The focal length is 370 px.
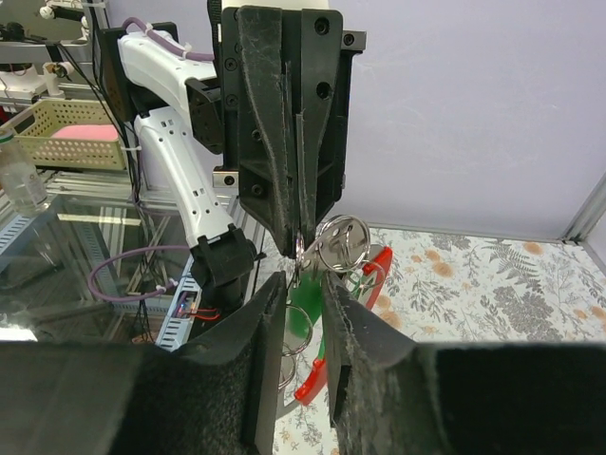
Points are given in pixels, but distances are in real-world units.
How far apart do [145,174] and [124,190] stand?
2.66 inches

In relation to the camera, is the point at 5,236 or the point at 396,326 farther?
the point at 5,236

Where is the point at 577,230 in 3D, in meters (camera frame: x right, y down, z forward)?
(0.644, 0.007, 0.855)

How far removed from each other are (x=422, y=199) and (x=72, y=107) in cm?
96.6

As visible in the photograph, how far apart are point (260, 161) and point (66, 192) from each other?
809 millimetres

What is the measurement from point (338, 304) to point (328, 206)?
0.112 meters

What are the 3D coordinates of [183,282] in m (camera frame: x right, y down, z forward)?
(-0.209, 0.097, 0.652)

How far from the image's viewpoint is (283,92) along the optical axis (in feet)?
0.585

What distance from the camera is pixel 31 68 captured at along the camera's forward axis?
1.184 meters

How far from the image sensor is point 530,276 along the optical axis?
728 mm

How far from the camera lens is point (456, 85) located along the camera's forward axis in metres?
0.680

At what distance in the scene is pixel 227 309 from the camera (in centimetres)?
60.1

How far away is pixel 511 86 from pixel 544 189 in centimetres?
26.6

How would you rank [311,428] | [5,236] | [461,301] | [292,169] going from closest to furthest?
[292,169] → [311,428] → [461,301] → [5,236]

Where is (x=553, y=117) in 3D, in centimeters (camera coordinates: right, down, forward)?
(48.1, -21.2, 70.6)

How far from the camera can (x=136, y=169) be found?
805 millimetres

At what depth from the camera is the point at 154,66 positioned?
0.403m

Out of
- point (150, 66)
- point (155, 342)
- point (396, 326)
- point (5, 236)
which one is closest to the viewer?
point (150, 66)

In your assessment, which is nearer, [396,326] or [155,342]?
[155,342]

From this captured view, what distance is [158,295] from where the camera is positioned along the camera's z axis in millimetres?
627

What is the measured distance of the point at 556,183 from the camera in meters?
0.796

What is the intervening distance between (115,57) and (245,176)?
1.197 feet

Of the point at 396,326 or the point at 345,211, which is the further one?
the point at 345,211
